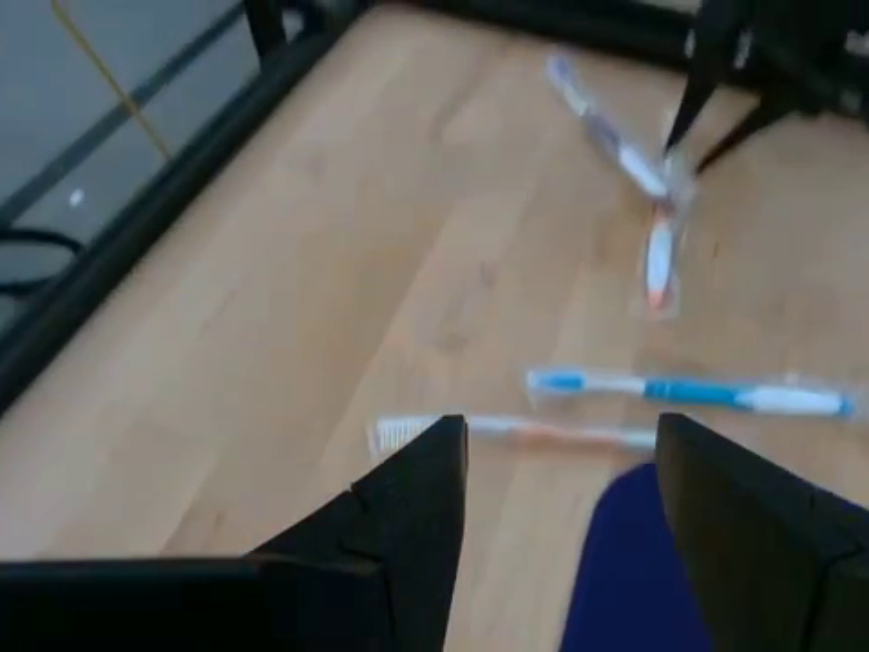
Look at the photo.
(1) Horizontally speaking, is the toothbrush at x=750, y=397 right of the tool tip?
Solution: Yes.
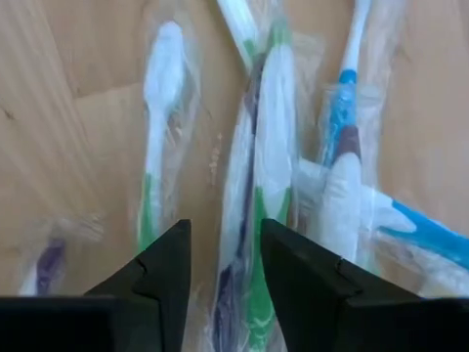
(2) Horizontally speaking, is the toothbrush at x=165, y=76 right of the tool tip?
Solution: No.
